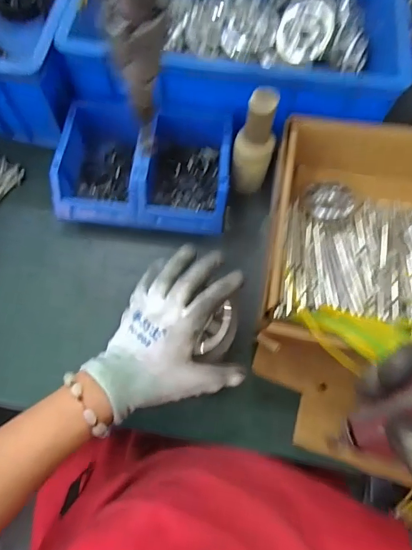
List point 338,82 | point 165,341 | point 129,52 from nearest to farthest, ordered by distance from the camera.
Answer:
point 129,52 → point 165,341 → point 338,82

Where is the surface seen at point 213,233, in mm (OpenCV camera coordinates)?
(9, -52, 507)

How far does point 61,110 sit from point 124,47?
311 millimetres

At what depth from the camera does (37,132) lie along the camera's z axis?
54.3cm

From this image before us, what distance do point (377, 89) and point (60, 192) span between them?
1.291 ft

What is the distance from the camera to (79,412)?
13.43 inches

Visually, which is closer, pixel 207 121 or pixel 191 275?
pixel 191 275

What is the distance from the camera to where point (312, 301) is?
1.528 feet

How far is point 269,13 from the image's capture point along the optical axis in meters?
0.568

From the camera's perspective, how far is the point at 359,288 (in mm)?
480

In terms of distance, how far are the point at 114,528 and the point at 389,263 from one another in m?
0.403

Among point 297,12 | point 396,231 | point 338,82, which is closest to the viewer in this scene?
point 338,82

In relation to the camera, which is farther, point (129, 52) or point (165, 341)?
point (165, 341)

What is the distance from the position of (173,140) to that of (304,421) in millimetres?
389

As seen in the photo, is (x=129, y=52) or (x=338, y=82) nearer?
(x=129, y=52)

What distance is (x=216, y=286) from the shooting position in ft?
1.256

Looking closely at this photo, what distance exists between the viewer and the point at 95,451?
49.1cm

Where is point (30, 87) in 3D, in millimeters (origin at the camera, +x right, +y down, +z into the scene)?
(-213, -228, 477)

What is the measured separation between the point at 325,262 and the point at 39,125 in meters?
0.414

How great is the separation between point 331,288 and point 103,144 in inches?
14.42

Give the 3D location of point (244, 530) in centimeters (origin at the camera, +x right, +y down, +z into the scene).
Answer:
(2.3, 15.4, 25.5)

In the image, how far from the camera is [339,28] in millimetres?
546

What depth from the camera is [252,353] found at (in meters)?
0.479
